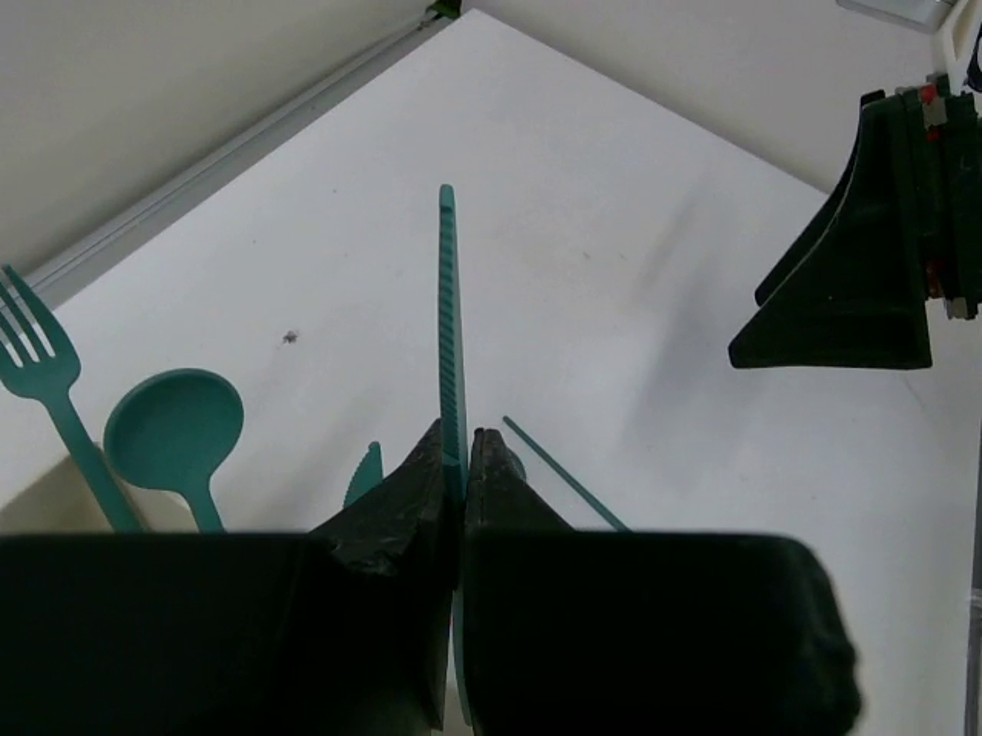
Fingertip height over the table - 267 mm
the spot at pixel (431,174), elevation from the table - 0 mm
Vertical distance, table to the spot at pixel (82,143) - 61 mm
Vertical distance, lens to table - 402 mm
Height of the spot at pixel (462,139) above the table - 0 mm
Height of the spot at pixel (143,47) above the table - 107 mm
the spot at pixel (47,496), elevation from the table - 173 mm
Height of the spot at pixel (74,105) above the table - 90 mm
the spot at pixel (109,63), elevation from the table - 108 mm
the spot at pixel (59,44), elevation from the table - 132 mm
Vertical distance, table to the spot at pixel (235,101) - 23 mm
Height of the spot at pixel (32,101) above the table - 106 mm
